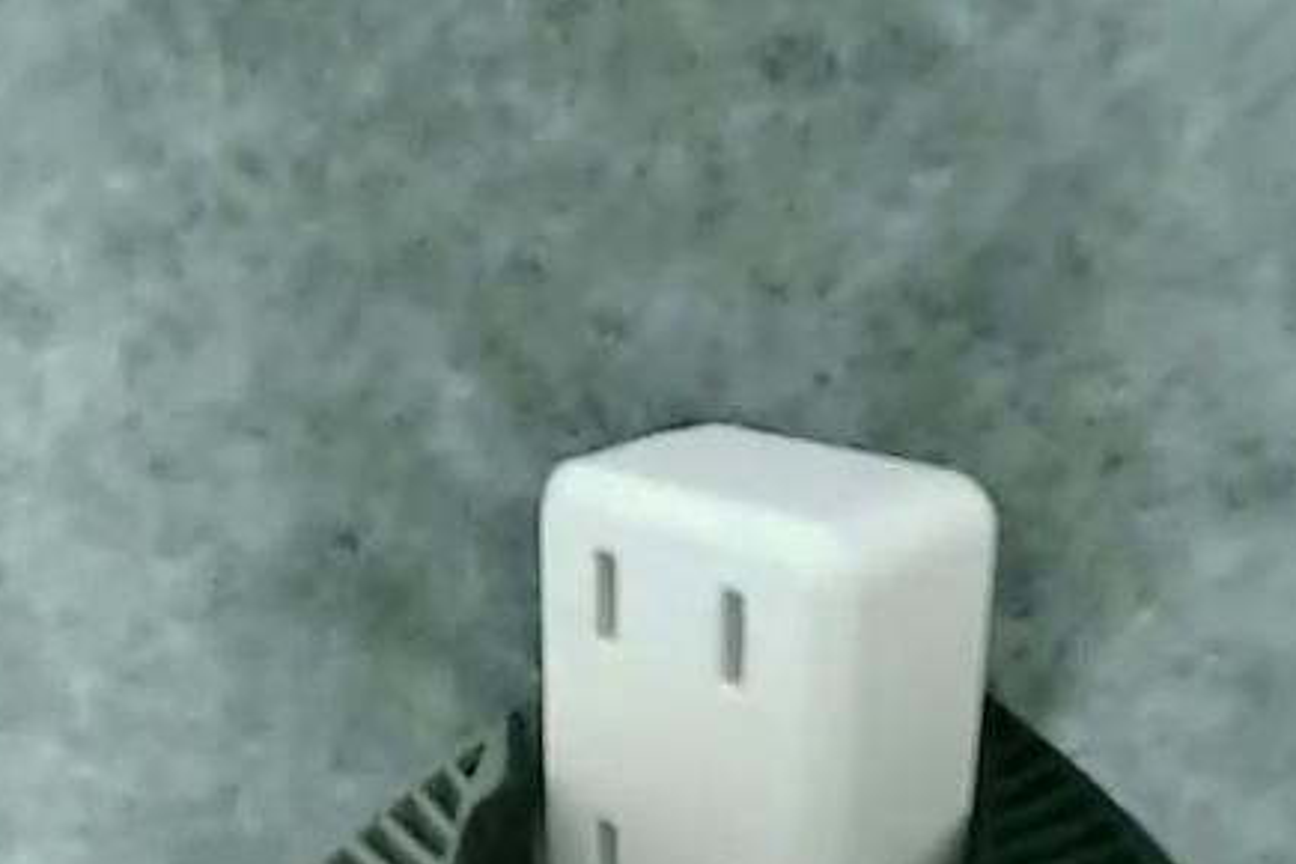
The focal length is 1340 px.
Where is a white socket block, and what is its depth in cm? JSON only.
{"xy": [767, 603], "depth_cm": 8.8}
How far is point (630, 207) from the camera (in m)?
0.108
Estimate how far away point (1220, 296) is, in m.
0.114
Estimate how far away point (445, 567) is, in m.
0.114
